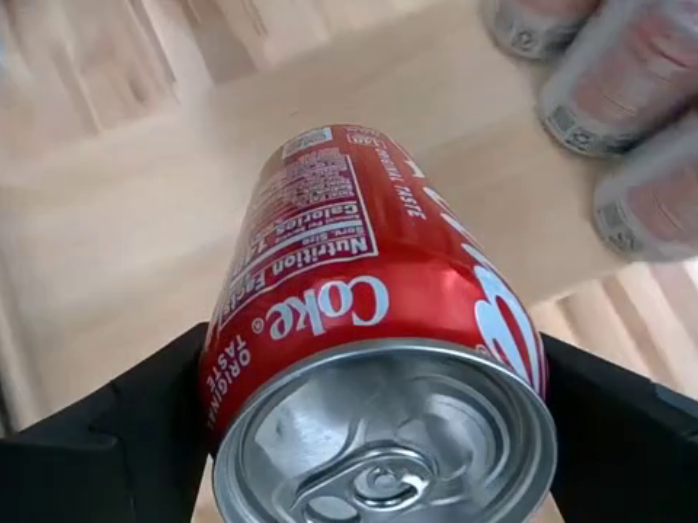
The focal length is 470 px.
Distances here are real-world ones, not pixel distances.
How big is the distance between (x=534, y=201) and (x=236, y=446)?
9.77 inches

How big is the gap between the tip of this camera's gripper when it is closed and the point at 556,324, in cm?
34.8

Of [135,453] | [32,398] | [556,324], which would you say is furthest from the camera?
[556,324]

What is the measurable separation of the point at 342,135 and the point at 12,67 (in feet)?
1.567

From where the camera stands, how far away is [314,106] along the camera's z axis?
0.286 metres

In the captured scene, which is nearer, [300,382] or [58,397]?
[300,382]

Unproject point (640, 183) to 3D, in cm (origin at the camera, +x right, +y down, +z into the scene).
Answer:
(13.6, -3.6, 22.5)

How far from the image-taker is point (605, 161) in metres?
0.279

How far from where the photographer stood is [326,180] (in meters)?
0.107

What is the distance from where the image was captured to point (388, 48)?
0.963ft

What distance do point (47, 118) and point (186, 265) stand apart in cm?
29.4

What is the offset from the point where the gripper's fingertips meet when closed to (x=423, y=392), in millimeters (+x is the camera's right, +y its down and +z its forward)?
(6, 2, -35)

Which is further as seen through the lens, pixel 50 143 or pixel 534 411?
pixel 50 143

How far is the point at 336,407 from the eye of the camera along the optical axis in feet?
0.242

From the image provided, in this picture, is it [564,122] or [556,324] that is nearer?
[564,122]

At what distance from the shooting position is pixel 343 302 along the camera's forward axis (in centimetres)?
7.2

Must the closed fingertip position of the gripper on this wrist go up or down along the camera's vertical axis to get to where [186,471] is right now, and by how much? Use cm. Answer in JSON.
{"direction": "down", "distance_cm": 1.8}

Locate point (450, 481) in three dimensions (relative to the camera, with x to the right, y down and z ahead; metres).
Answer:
(0.018, 0.039, 0.083)

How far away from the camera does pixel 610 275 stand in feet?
0.889

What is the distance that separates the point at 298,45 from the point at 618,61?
0.317m

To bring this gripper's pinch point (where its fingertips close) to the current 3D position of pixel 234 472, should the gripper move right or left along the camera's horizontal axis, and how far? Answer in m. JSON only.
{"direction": "left", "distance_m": 0.025}

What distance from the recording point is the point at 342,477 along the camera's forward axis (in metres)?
0.078

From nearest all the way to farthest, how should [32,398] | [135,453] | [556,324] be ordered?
[135,453] → [32,398] → [556,324]

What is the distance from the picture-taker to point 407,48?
29.4 centimetres

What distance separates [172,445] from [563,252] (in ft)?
0.824

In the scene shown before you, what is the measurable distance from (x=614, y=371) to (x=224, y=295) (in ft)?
0.231

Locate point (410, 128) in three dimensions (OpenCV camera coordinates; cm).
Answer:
(3.7, -8.0, 28.5)
